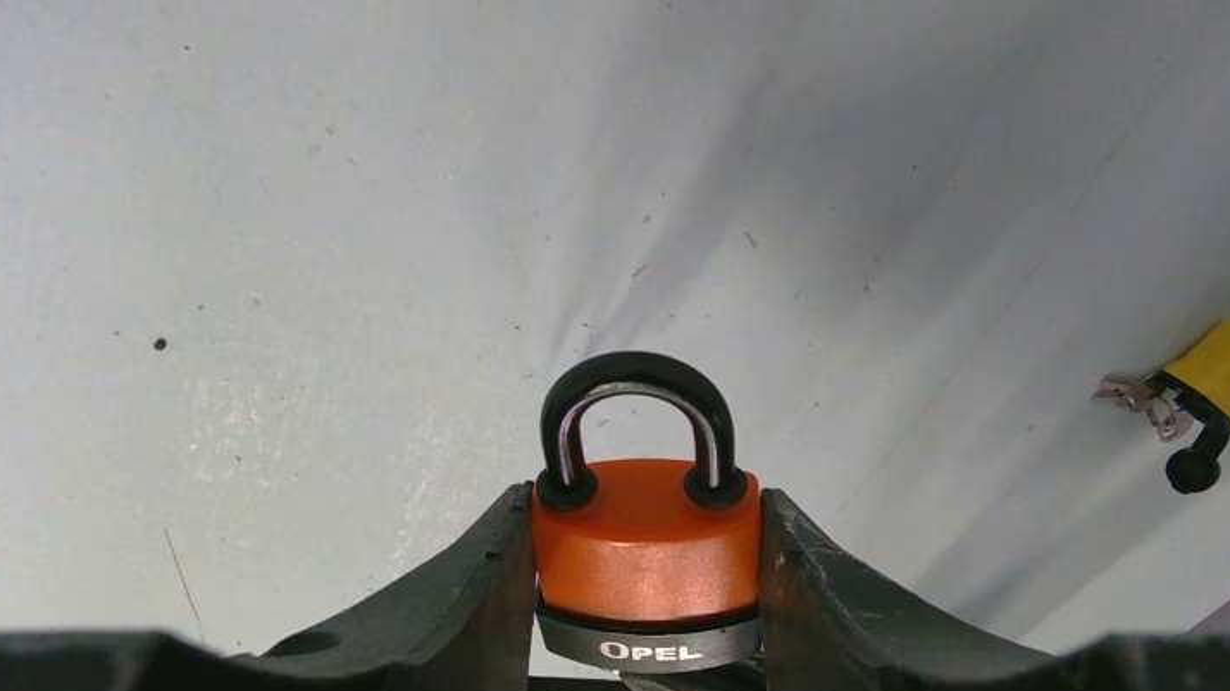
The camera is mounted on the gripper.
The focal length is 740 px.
The orange padlock width?
=> 0.041 m.
